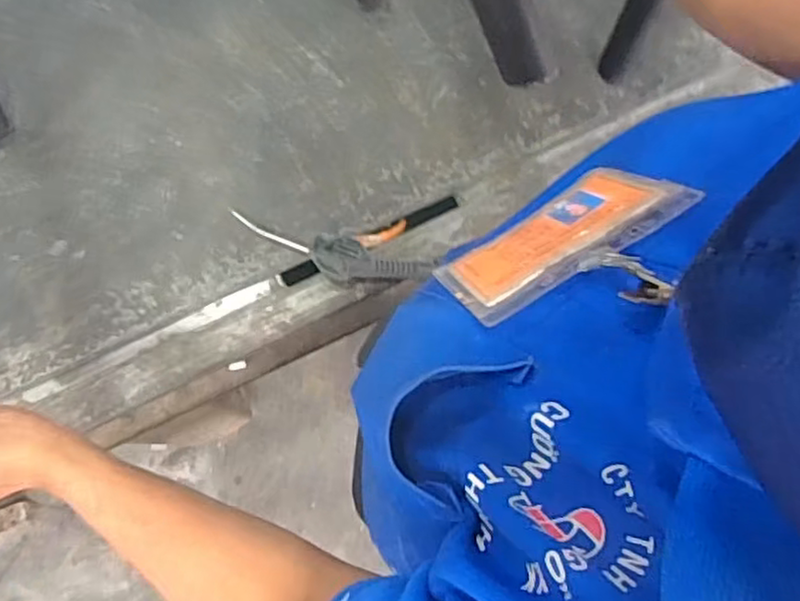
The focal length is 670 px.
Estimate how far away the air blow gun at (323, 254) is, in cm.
70.9
